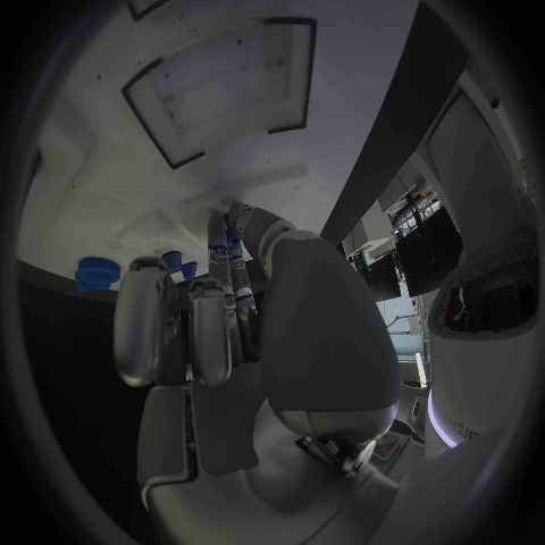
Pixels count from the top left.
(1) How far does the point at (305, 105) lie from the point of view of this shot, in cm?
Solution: 5.1 cm, roughly.
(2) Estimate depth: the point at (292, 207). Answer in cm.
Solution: Around 14.9 cm.
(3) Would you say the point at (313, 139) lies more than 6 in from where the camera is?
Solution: No
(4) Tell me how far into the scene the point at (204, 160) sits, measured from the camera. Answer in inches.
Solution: Looks like 3.2 in.
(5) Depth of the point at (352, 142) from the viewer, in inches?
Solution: I'd say 3.7 in.
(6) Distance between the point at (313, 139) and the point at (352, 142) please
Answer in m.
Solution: Approximately 0.036 m.
